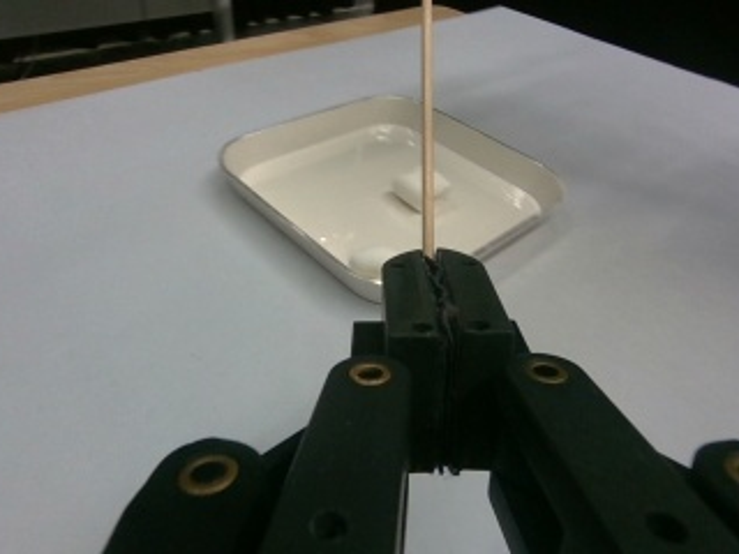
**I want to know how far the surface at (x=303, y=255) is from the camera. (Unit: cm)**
Looks like 24.3 cm.

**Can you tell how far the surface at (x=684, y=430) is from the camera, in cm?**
Close to 18.8 cm.

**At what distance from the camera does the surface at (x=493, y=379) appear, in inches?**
It's roughly 3.1 in from the lens.

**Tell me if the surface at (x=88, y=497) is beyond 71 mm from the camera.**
Yes.

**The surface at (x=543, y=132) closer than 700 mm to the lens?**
Yes.

